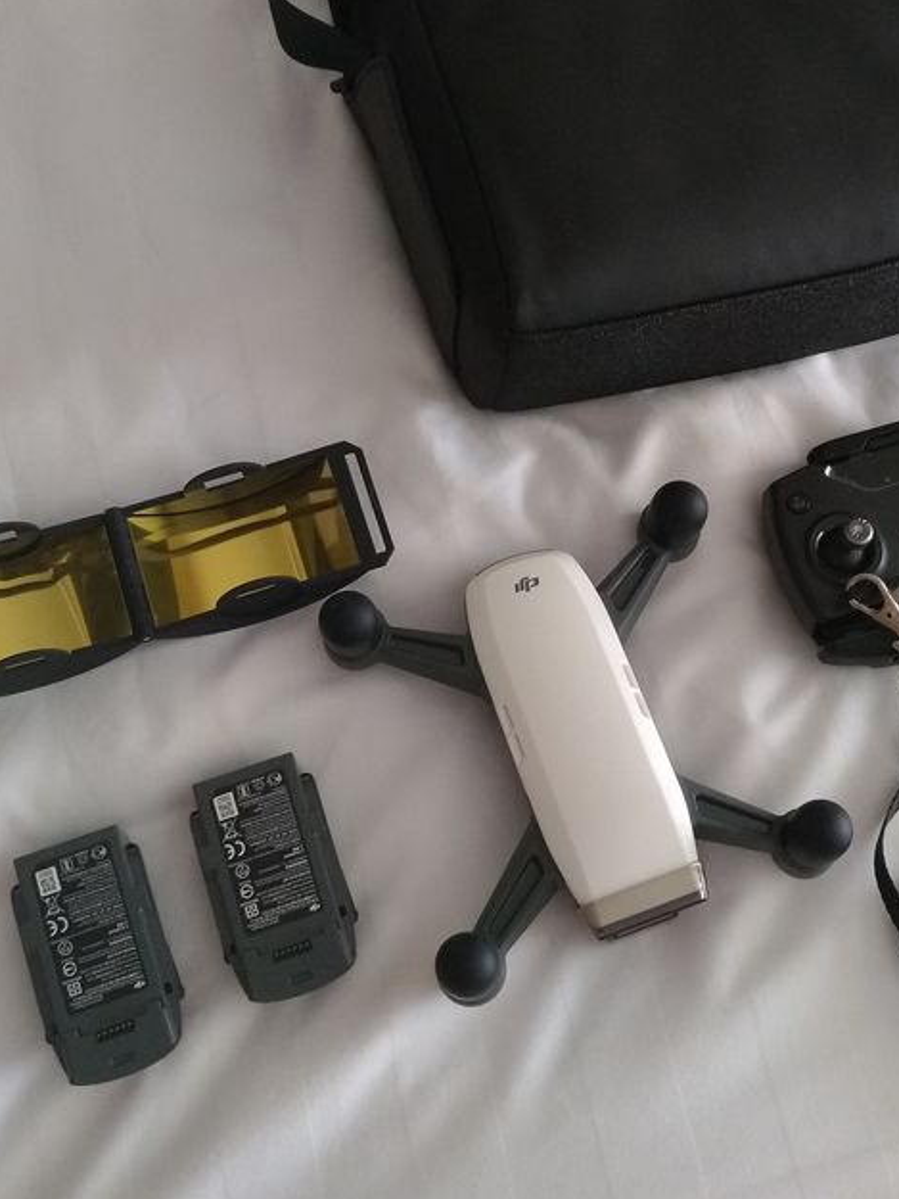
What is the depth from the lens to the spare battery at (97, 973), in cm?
41.0
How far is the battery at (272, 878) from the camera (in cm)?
42.1
